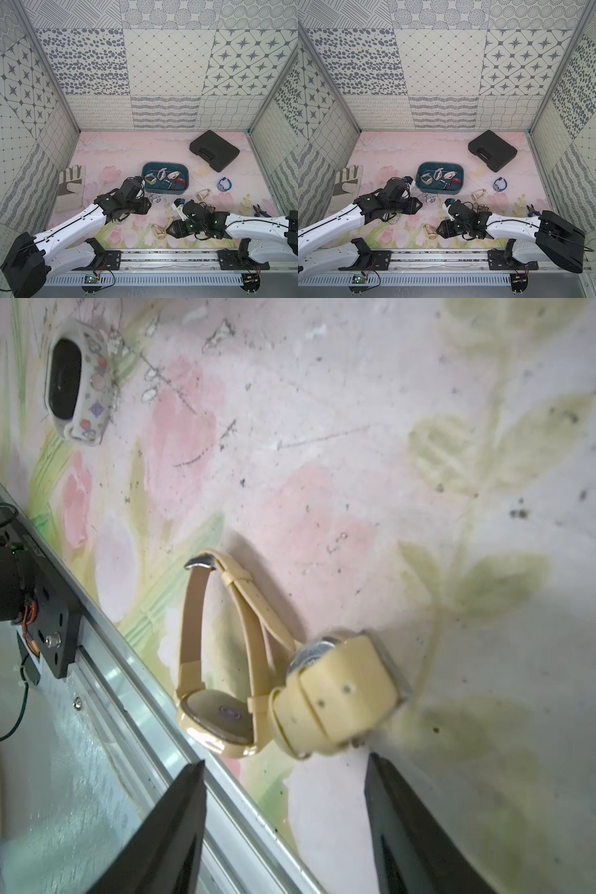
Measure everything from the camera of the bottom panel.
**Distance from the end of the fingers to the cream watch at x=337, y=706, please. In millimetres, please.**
Roughly 45 millimetres.

